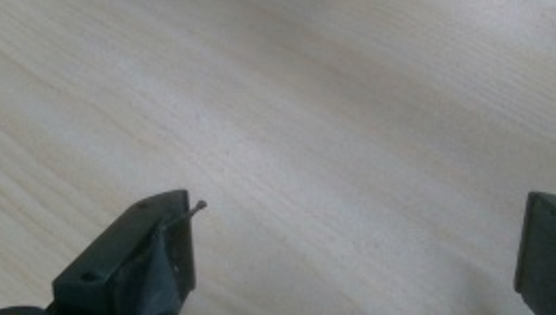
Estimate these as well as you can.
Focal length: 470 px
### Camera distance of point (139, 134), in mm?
145

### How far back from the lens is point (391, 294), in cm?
11.1

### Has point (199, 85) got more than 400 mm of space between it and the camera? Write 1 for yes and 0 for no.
0

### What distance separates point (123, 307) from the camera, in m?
0.066

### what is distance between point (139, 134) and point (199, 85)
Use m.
0.024

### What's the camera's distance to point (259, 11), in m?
0.164

